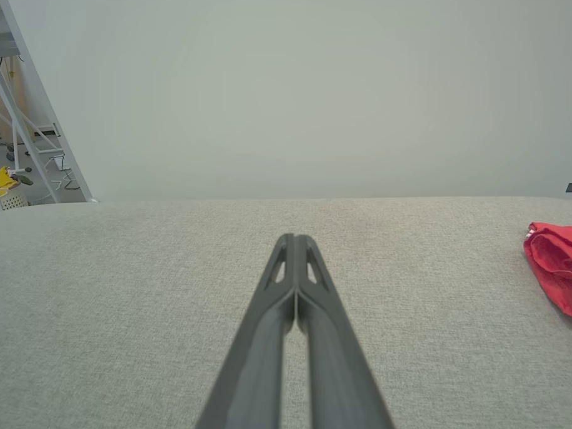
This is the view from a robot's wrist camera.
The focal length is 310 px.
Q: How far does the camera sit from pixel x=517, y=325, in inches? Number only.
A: 9.4
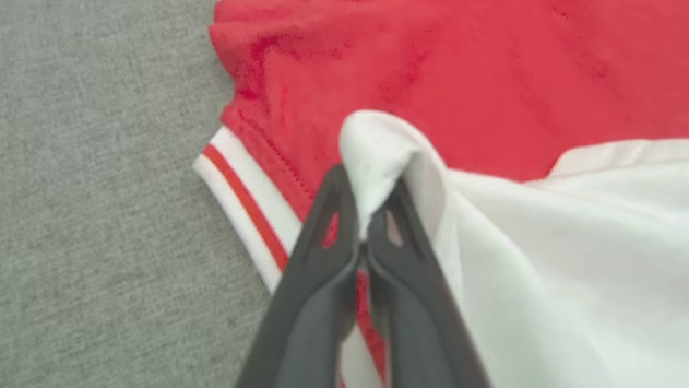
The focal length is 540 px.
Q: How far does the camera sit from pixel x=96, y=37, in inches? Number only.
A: 7.1
